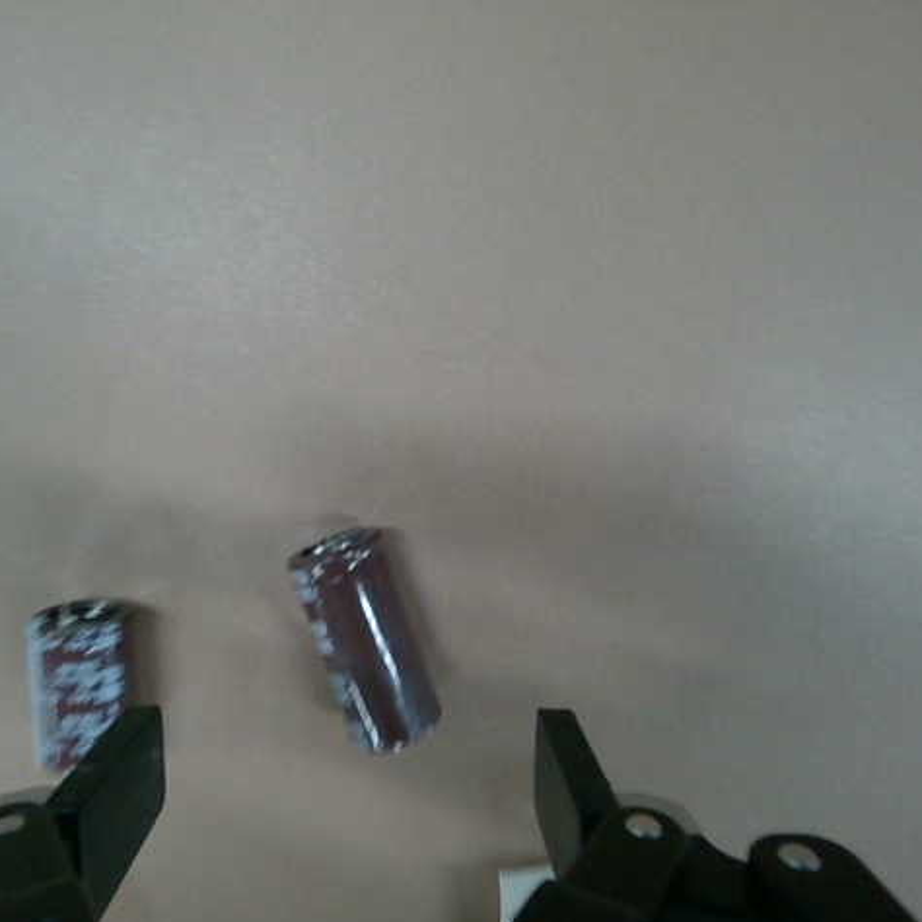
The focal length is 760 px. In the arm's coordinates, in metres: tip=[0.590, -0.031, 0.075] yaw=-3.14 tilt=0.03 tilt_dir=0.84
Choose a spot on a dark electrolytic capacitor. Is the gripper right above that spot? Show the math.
Dark electrolytic capacitor: pixel (343, 574)
Going straight down, the gripper lands at: (364, 664)
Gap right in the picture ≈ -0.005 m
Gap up in the picture ≈ 0.027 m
Picture right, in the arm's axes = (cos(yaw), sin(yaw)) = (cos(-3.14), sin(-3.14)) = (-1.000, -0.002)
Picture up, in the arm's axes = (-sin(yaw), cos(yaw)) = (0.002, -1.000)
Move = gap right × picture right + gap up × picture up = -0.005 × (-1.000, -0.002) + 0.027 × (0.002, -1.000) = (0.005, -0.027) m
Target = tip + move = (0.590, -0.031) + (0.005, -0.027) = (0.595, -0.058) m
Length of the move = √(0.005² + (-0.027)²) = 0.027 m
Lined up (within 0.02 m)? 0.027 ≥ 0.02, so no
